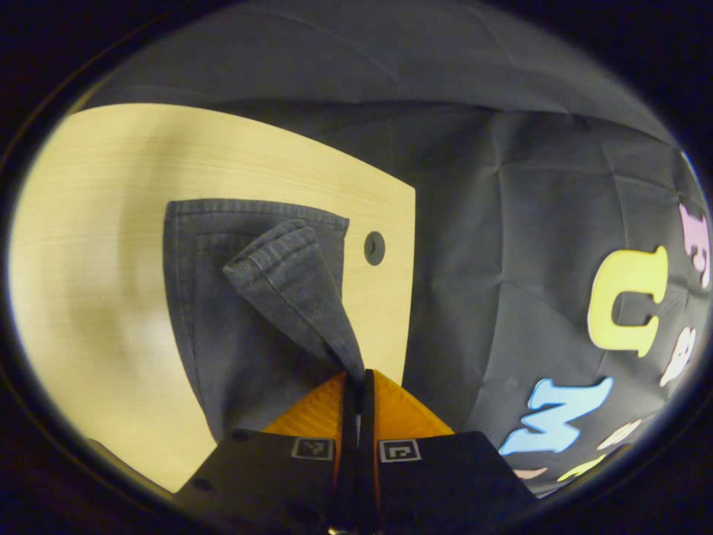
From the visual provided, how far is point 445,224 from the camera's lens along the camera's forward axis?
0.681 meters

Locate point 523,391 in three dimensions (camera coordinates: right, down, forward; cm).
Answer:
(45.9, 38.9, 43.7)

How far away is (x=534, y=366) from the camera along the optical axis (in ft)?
1.444

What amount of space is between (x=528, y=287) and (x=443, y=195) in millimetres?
424

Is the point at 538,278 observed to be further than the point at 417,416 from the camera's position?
Yes

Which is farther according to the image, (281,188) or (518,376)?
(518,376)

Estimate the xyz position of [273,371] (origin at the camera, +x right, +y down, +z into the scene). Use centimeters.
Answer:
(-9.1, 12.9, 22.3)

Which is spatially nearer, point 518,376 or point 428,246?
point 518,376

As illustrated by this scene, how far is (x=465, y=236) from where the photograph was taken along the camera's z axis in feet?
2.090

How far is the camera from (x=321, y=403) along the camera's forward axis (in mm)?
93

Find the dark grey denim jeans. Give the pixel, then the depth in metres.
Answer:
(243, 311), 0.211 metres

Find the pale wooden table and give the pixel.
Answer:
(110,186)

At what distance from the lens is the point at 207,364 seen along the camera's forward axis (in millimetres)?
181

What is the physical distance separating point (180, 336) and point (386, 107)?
1137 millimetres

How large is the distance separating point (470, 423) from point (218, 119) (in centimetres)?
94.4

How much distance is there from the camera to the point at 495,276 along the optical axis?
56.3 cm

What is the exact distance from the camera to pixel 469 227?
0.635 m

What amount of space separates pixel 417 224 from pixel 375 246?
1.210 ft

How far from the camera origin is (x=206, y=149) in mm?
180
